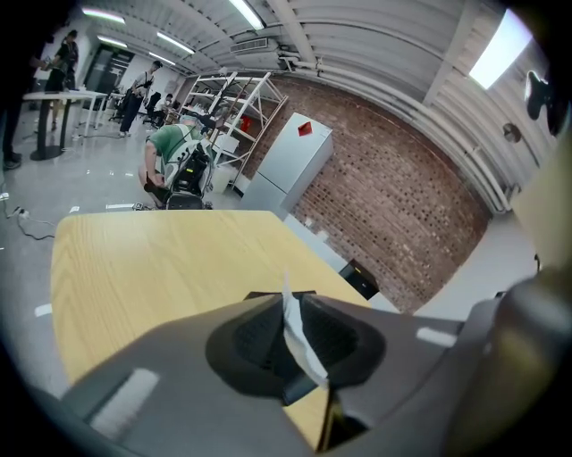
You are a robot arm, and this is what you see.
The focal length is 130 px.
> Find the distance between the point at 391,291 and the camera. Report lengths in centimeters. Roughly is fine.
The z-distance from the camera to the point at 391,291 is 160 cm.
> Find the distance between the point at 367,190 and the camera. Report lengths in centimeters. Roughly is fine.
The z-distance from the camera to the point at 367,190 is 161 cm.
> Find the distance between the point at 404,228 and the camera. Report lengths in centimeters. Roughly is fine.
The z-distance from the camera to the point at 404,228 is 147 cm.
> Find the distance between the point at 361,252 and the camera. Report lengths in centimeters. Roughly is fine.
The z-distance from the camera to the point at 361,252 is 174 cm.
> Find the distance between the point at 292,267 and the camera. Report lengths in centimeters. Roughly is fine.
The z-distance from the camera to the point at 292,267 is 35 cm.
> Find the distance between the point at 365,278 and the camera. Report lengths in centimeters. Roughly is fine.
The z-distance from the camera to the point at 365,278 is 135 cm.
